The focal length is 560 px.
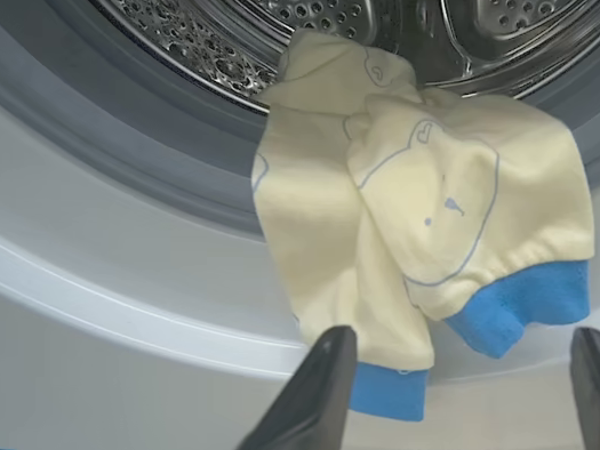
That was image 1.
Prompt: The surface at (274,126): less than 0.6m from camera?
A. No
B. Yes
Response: B.

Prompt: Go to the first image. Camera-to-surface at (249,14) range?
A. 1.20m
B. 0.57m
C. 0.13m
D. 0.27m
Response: B.

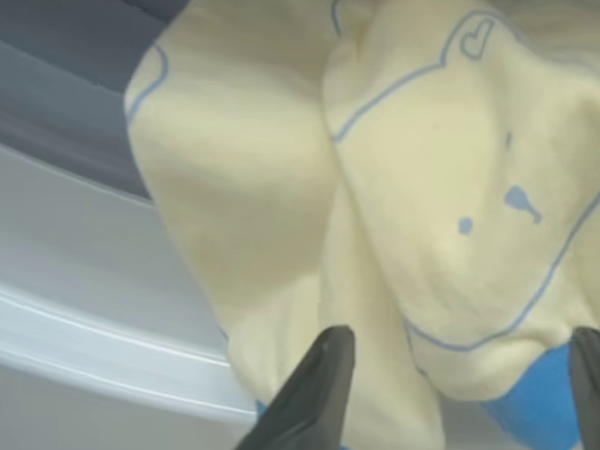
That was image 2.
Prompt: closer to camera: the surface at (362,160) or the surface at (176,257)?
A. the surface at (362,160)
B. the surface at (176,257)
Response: A.

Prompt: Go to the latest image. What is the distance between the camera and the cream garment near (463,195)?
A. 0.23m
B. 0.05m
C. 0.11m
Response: C.

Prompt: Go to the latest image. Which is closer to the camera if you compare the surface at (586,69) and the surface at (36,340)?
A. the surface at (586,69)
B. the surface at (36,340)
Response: A.

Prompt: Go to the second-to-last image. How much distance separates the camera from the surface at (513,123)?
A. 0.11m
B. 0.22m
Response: B.

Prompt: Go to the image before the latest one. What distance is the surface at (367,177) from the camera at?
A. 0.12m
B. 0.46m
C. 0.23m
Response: C.

